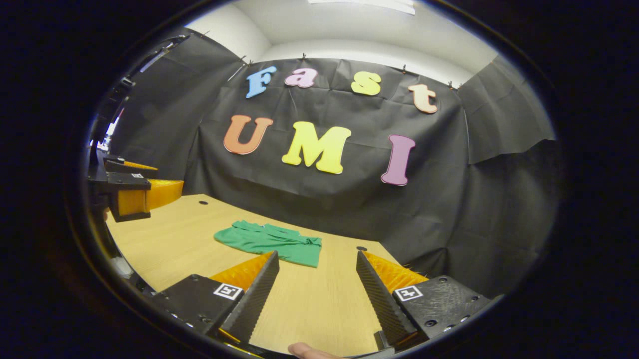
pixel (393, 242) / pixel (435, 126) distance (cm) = 80.6
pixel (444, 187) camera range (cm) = 69.7
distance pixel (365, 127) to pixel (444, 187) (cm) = 59.4
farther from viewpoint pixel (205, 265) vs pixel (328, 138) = pixel (328, 138)
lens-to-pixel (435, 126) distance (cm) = 71.1
